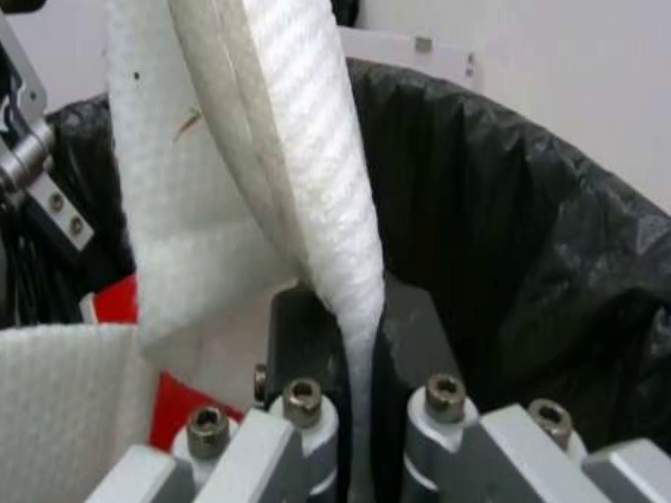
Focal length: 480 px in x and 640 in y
Query: If you stretched a string from the surface at (0, 176) straight to the surface at (469, 67), how long would it be?
[A] 29.1 cm [B] 107.1 cm [C] 15.2 cm [D] 55.8 cm
Result: B
Query: Estimate depth: the surface at (68, 45).
[A] 21.2 cm [B] 12.8 cm [C] 58.2 cm [D] 35.1 cm
Result: C
Query: Say the depth of the surface at (469, 67).
[A] 54.8 cm [B] 111.6 cm
Result: B
Query: Depth check: which is nearer the camera, the surface at (0, 176) or the surface at (654, 76)?
[A] the surface at (654, 76) [B] the surface at (0, 176)
Result: B
Query: Calculate the distance from the surface at (68, 45) to the surface at (555, 115).
[A] 48.2 cm [B] 88.3 cm
Result: B
Query: camera to the surface at (643, 142) distance pls
[A] 43.2 cm [B] 186.4 cm [C] 89.8 cm
Result: C
Query: Which is the closer of the two, the surface at (555, 115) or the surface at (661, 83)?
[A] the surface at (555, 115) [B] the surface at (661, 83)
Result: B
Query: I'm wondering how far the surface at (643, 142) is from the surface at (654, 76).
[A] 5.0 cm [B] 13.9 cm [C] 8.3 cm
Result: C
